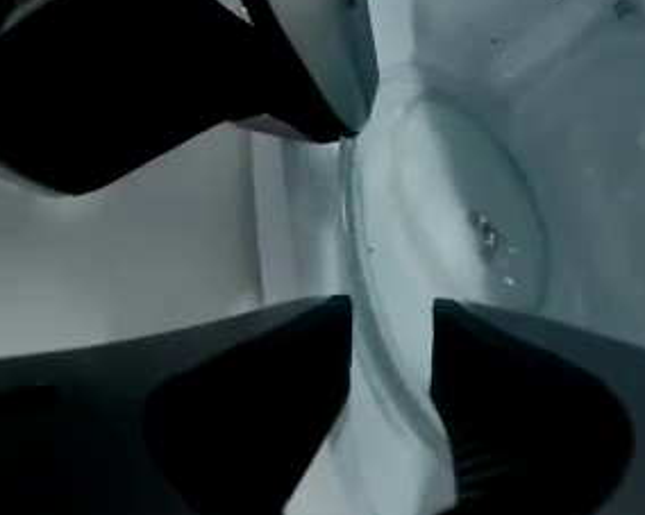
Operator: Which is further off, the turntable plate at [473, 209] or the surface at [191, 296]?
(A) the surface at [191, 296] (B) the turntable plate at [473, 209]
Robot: B
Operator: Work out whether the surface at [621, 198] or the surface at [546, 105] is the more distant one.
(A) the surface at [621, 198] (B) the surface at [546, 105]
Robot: B
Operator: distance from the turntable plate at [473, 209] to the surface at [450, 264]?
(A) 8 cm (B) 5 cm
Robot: B
